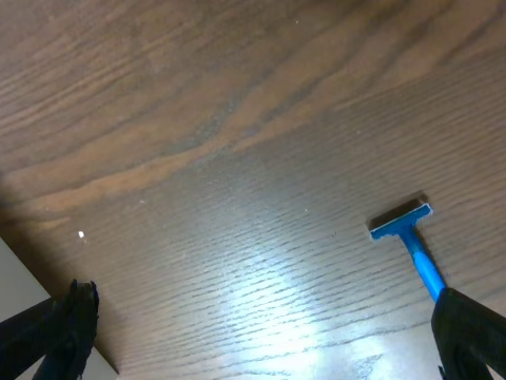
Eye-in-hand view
| tool tip to the blue razor along axis | 12.6 centimeters |
| the blue razor side relative to gripper (left/right) | Right |
